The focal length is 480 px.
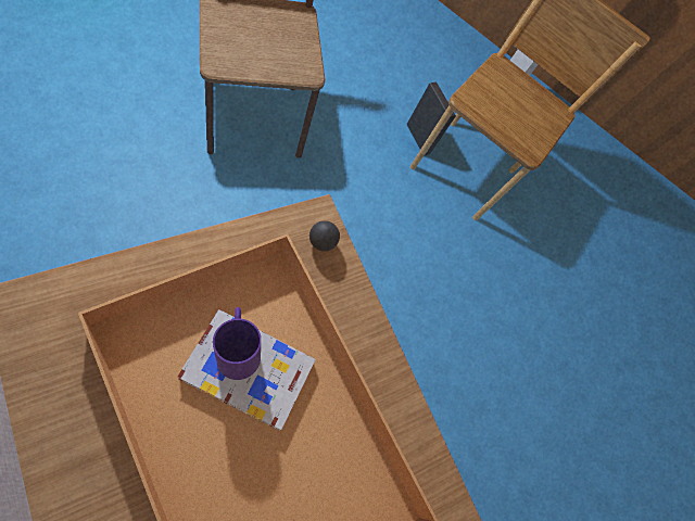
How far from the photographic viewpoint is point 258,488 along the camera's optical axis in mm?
849

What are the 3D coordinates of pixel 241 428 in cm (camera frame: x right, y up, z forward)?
(-19.4, -30.8, 88.0)

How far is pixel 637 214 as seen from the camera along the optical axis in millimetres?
2524

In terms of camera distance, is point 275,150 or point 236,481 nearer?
point 236,481

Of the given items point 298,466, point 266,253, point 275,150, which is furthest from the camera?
point 275,150

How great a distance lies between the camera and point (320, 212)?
1.10m

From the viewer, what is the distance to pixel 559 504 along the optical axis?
182.7cm

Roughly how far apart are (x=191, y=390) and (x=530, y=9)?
1.81m

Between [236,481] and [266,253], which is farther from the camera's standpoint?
[266,253]

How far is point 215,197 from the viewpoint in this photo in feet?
6.46

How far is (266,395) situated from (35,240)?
52.28 inches

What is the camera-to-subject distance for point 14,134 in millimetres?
1862

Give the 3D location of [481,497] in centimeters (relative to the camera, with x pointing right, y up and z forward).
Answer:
(49.4, -87.3, 176.5)

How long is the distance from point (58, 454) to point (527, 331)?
5.914 feet

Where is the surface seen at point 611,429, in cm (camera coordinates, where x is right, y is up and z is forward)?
(110.5, -70.5, 200.3)

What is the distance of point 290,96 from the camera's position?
2262mm

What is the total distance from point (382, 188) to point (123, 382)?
154.3cm

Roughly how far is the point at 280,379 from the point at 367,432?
0.20 meters

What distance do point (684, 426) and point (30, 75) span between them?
3.15 meters

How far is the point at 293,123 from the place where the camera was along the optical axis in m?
2.21

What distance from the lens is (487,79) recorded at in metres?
1.96

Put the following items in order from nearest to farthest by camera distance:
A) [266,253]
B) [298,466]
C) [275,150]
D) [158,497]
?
[158,497], [298,466], [266,253], [275,150]

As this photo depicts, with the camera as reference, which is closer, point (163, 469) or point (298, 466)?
point (163, 469)
